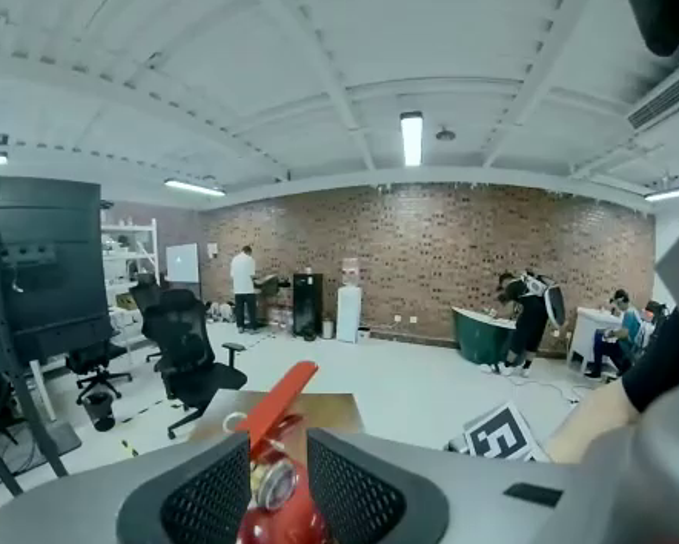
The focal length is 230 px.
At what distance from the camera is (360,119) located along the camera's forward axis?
2.575 meters

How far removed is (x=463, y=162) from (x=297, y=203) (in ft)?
9.073

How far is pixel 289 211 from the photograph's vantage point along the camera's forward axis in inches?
162.67

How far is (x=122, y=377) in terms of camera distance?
5.425ft

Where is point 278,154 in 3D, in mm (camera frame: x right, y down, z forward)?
(-854, -1848, 3392)

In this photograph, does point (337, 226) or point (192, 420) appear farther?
point (337, 226)

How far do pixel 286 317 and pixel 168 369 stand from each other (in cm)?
277.6

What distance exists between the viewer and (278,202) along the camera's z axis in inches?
164.85

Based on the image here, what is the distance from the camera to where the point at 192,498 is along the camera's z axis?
4.2cm

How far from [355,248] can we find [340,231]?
38.1cm

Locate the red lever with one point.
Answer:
[281, 392]

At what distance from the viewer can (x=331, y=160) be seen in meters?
3.746

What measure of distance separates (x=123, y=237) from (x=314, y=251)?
10.071 ft

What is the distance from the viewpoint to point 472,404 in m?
2.011

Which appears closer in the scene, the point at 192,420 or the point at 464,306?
the point at 192,420

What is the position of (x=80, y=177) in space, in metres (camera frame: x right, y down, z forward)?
(-3.412, -1.547, 1.896)

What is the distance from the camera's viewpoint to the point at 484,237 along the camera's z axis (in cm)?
347.7

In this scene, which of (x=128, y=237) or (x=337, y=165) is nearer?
(x=128, y=237)
